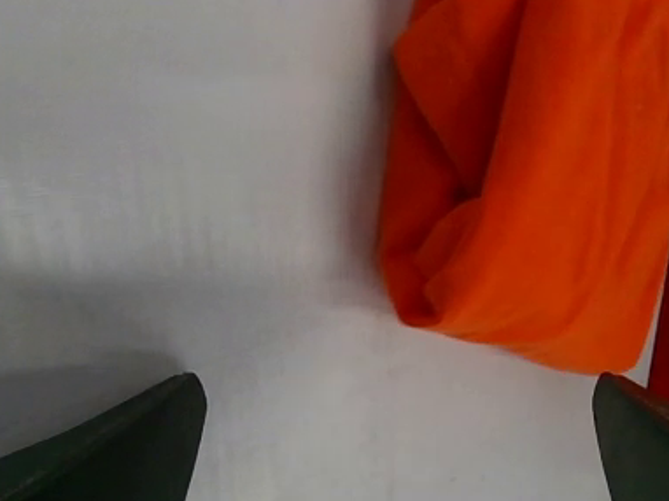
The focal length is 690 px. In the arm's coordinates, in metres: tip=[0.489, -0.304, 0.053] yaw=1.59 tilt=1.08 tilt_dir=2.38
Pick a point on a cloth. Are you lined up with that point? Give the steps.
Cloth: at (563, 37)
Where the gripper would land if lowered vertically: (260, 368)
Gap right in the image ≈ 0.056 m
Gap up in the image ≈ 0.080 m
Image right, in the arm's axes = (cos(yaw), sin(yaw)) = (cos(1.59), sin(1.59)) = (-0.019, 1.000)
Image up, in the arm's axes = (-sin(yaw), cos(yaw)) = (-1.000, -0.019)
Move = gap right * image right + gap up * image up = 0.056 * (-0.019, 1.000) + 0.080 * (-1.000, -0.019) = (-0.081, 0.054) m
Target = tip + move = (0.489, -0.304) + (-0.081, 0.054) = (0.408, -0.250) m
Length of the move = sqrt((-0.081)^2 + 0.054^2) = 0.097 m
Lined up (within 0.02 m)? 0.097 >= 0.02, so no
